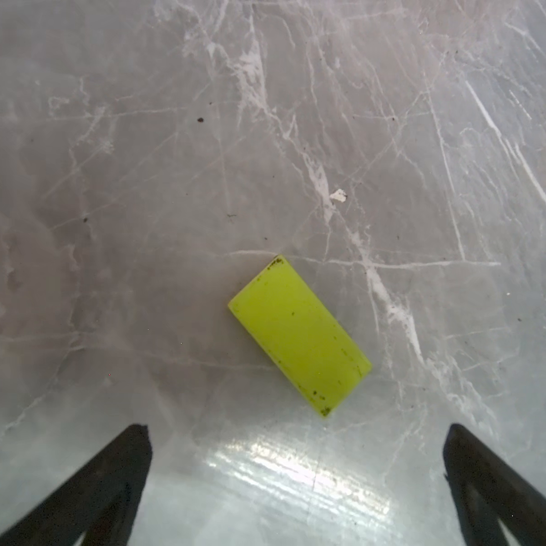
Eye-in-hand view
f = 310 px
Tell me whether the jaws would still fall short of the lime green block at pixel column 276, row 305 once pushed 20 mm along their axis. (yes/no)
Yes.
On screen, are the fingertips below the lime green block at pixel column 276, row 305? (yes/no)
Yes.
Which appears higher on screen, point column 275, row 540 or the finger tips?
The finger tips.
